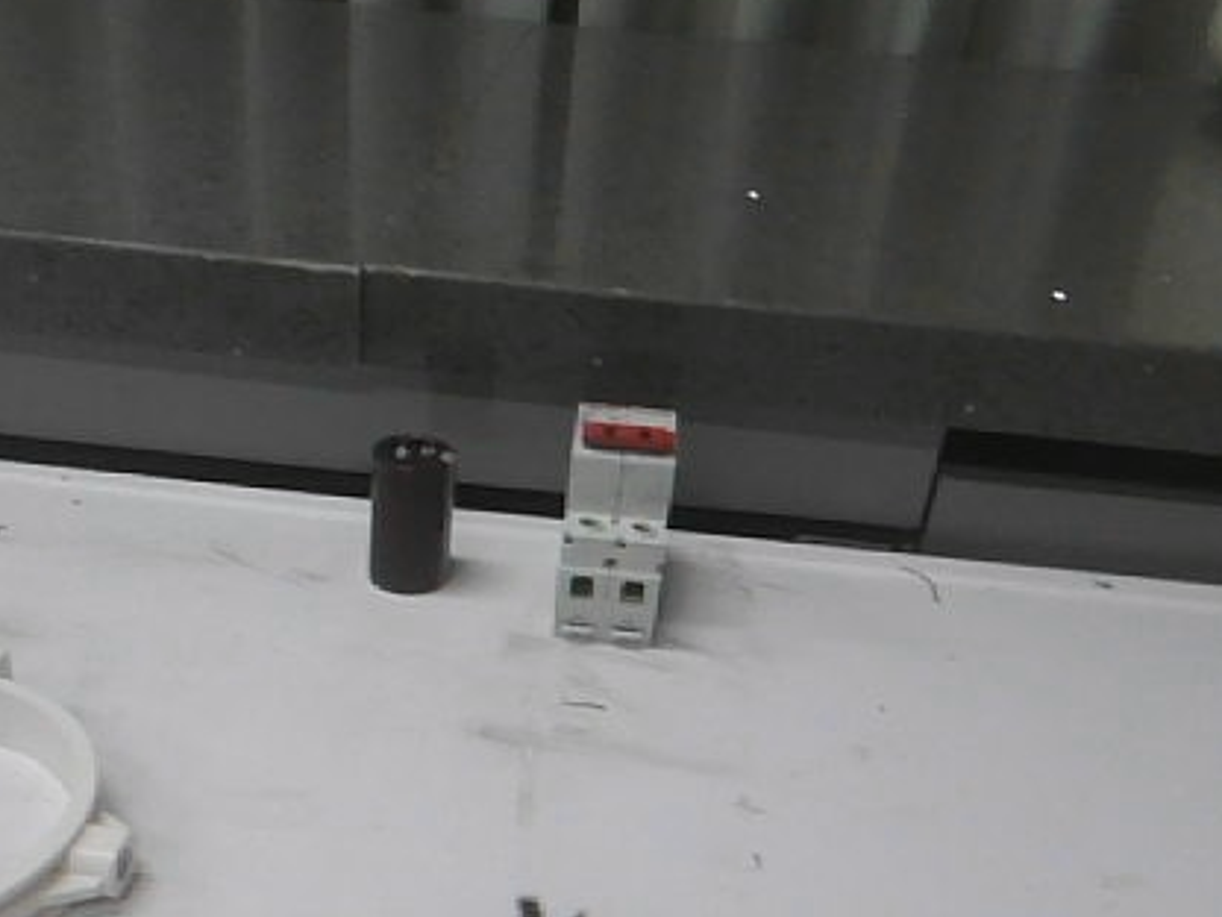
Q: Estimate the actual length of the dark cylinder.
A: 0.056 meters
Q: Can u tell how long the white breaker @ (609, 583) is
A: 0.078 meters
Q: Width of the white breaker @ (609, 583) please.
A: 0.034 meters
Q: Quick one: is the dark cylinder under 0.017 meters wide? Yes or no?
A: No
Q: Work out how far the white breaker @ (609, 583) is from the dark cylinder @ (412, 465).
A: 0.079 meters
